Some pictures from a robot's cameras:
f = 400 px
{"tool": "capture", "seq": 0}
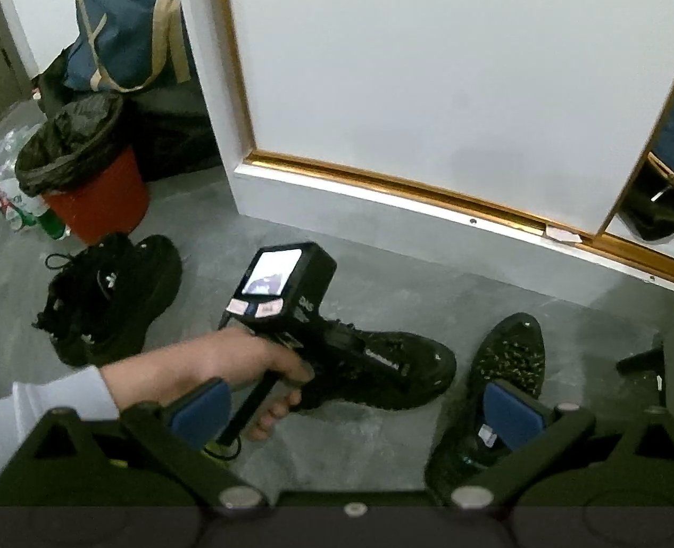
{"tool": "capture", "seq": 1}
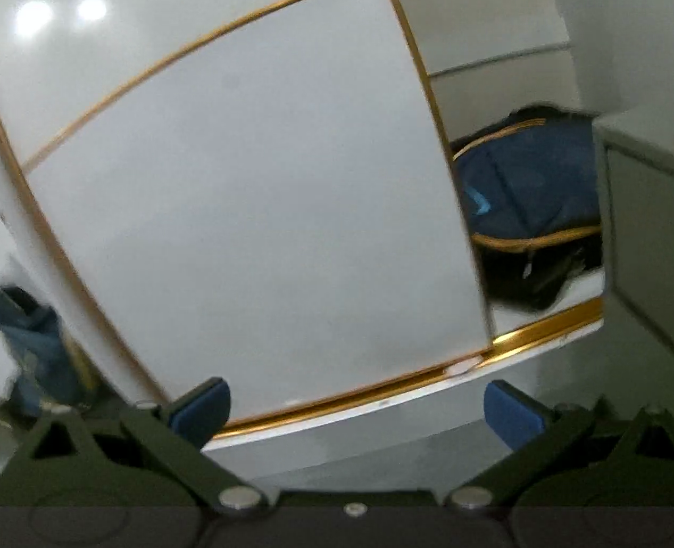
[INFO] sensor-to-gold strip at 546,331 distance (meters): 0.575
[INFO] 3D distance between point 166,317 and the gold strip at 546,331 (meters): 0.596
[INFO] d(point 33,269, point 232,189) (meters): 0.334
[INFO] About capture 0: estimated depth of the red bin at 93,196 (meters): 0.614
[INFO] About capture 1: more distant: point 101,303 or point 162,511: point 101,303
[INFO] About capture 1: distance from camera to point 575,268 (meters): 0.629
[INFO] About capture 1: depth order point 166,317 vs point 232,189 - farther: point 166,317
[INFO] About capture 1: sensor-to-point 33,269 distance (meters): 0.460
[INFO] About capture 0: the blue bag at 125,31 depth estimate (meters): 0.555
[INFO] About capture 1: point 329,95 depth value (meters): 0.412
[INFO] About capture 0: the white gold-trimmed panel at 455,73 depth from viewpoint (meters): 0.408
